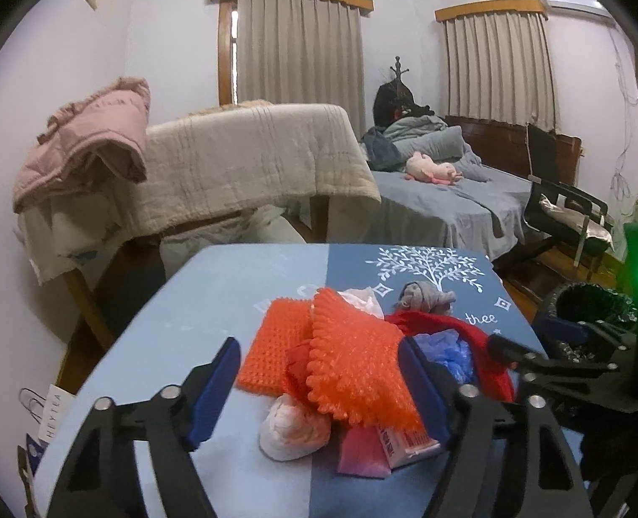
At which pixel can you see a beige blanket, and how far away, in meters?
(252,165), 0.623 meters

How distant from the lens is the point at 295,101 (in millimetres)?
2304

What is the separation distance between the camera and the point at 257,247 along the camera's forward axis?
1.637 ft

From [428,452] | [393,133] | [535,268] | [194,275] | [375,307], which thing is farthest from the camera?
[393,133]

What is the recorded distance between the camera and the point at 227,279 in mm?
398

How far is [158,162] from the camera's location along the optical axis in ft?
1.693

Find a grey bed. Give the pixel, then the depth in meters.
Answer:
[437,195], 0.976 meters

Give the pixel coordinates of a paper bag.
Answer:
(54, 413)

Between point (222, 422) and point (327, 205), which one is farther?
point (327, 205)

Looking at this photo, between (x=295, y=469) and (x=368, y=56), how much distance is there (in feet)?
11.373

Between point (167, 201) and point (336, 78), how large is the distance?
2.634 m

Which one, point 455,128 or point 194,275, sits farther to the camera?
point 455,128

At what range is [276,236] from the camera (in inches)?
71.11

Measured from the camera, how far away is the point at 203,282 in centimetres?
39.3

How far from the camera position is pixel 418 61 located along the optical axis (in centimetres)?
252.5

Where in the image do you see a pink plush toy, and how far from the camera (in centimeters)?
(433, 170), 118.2 centimeters

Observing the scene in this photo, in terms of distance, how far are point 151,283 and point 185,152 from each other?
112.6cm

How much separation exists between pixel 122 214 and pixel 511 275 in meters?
1.818

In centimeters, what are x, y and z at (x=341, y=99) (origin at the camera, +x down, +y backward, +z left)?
(-179.0, -248.9, -24.5)

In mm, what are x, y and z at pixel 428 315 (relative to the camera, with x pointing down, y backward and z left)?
(54, -227, -105)

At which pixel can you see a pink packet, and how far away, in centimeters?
[365,451], 14.6 centimeters

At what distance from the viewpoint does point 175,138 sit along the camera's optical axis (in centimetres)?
51.3

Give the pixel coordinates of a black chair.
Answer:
[567, 212]
